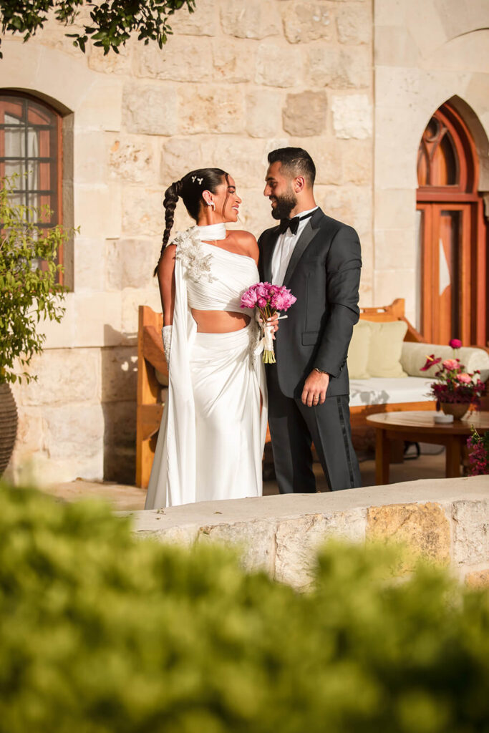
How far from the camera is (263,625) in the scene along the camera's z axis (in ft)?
5.32

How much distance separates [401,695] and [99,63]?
38.2ft

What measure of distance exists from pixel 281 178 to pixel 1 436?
3574 millimetres

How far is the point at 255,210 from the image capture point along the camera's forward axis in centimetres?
1407

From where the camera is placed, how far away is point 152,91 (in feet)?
43.1

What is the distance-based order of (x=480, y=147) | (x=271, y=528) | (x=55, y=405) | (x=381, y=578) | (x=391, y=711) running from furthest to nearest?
1. (x=480, y=147)
2. (x=55, y=405)
3. (x=271, y=528)
4. (x=381, y=578)
5. (x=391, y=711)

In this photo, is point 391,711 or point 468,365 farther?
point 468,365

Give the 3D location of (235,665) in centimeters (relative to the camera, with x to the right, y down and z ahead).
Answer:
(-1, 25, 147)

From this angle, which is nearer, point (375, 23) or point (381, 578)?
point (381, 578)

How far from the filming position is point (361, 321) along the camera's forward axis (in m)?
14.3

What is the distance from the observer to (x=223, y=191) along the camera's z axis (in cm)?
803

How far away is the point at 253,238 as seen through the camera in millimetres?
8312

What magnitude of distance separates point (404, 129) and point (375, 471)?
3.73 m

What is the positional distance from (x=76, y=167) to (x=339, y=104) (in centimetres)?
280

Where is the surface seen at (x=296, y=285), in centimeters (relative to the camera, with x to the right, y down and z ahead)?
(22, -35, 763)

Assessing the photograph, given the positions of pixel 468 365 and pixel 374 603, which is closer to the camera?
pixel 374 603

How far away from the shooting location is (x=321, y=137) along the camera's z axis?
14.5 metres

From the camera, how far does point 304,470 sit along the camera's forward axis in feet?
26.0

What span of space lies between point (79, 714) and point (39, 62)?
37.1 feet

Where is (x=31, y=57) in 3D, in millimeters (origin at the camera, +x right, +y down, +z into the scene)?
(-1501, -2174, 12312)

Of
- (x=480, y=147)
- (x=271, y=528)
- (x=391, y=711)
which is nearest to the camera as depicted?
(x=391, y=711)

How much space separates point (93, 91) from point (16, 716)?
37.9 ft

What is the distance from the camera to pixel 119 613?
1.58 meters
